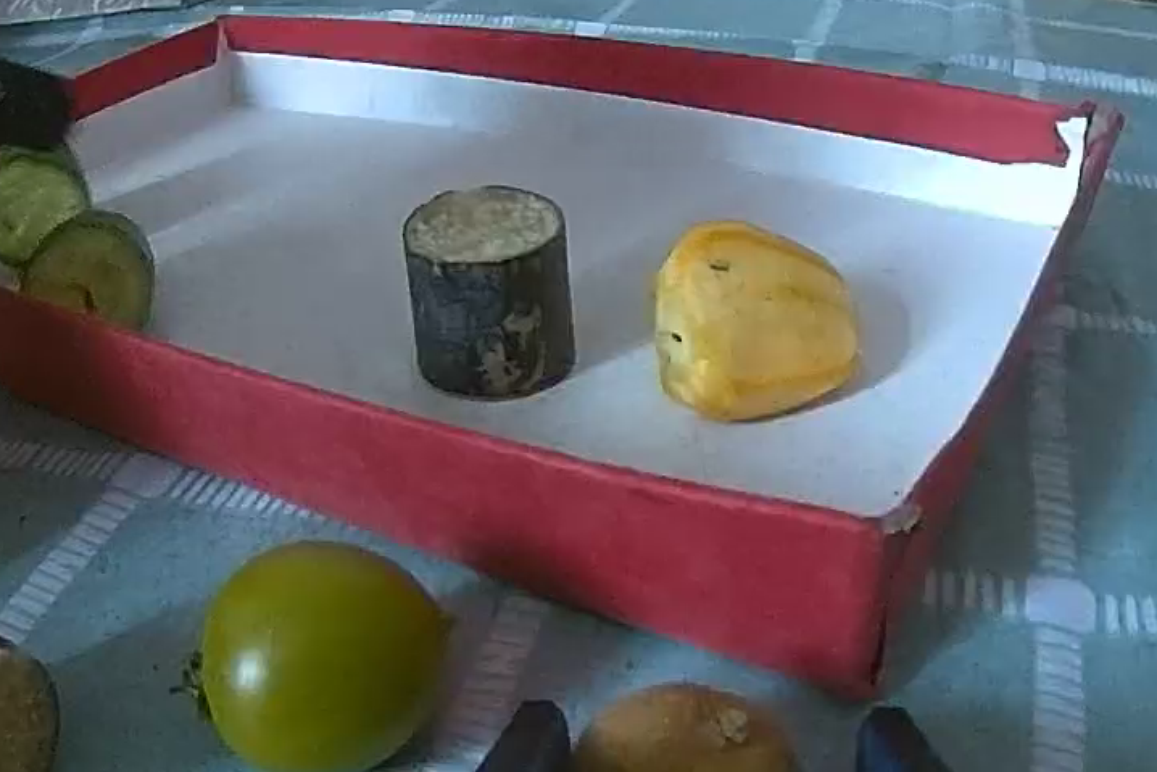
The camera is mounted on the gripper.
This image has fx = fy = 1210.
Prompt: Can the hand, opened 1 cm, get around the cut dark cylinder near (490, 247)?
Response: No.

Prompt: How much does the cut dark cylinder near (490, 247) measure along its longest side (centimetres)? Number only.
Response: 4.6

